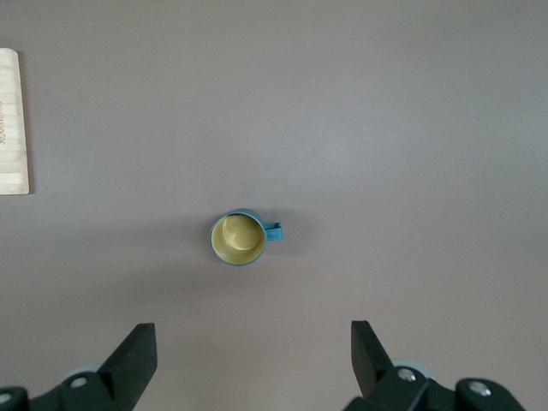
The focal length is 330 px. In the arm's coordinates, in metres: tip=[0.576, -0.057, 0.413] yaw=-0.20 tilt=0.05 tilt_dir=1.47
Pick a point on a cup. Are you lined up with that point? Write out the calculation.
Cup: at (241, 235)
Spot straight below the gripper: (268, 231)
Error right in the image ≈ -0.049 m
Error up in the image ≈ -0.016 m
Image right, in the arm's axes = (cos(yaw), sin(yaw)) = (cos(-0.20), sin(-0.20)) = (0.980, -0.199)
Image up, in the arm's axes = (-sin(yaw), cos(yaw)) = (0.199, 0.980)
Move = error right · image right + error up · image up = -0.049 · (0.980, -0.199) + (-0.016) · (0.199, 0.980) = (-0.051, -0.006) m
New position = tip + move = (0.576, -0.057) + (-0.051, -0.006) = (0.525, -0.063) m
Distance to move = √((-0.051)² + (-0.006)²) = 0.051 m
Lined up (within 0.02 m)? 0.051 ≥ 0.02, so no
